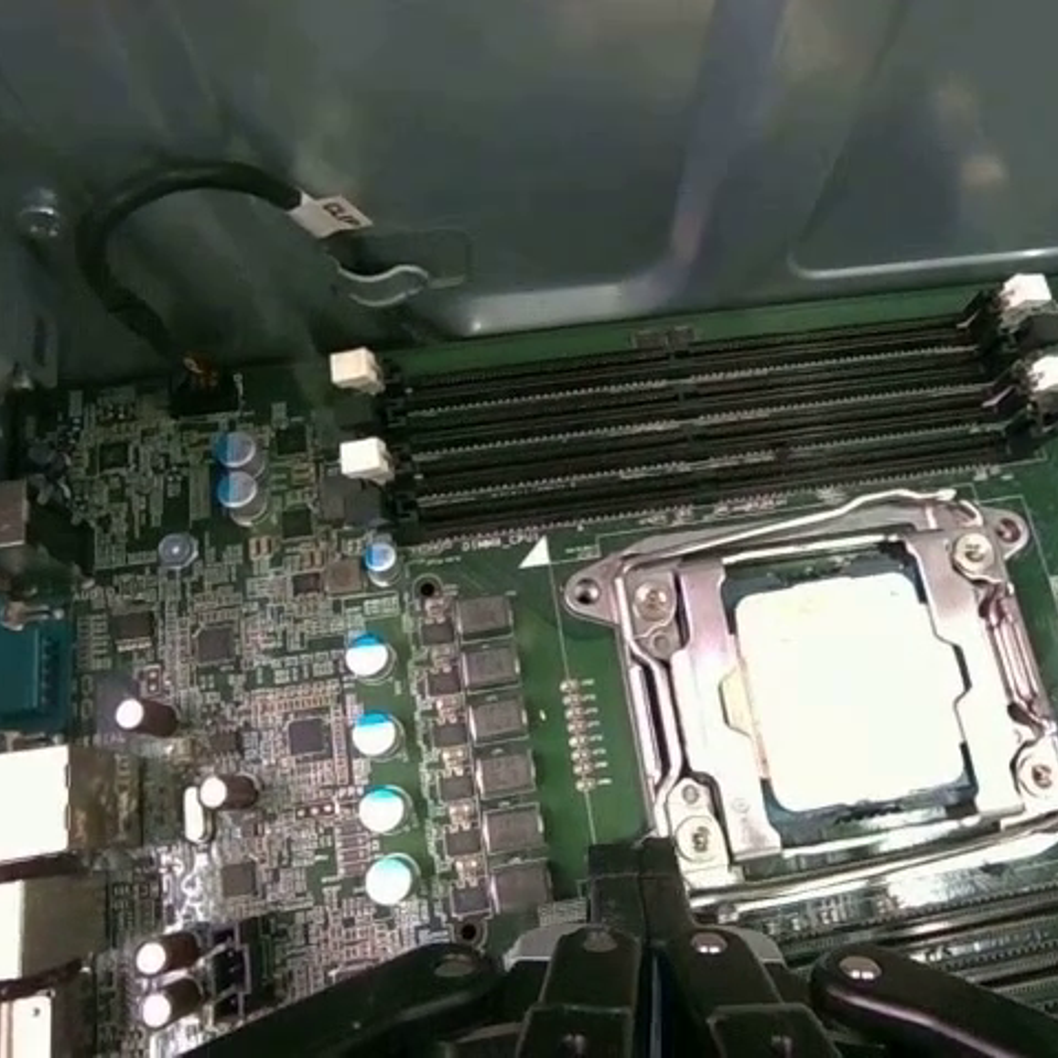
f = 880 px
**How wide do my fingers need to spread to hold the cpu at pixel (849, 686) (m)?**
~0.044 m

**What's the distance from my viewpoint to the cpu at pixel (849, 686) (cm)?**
~17.1 cm

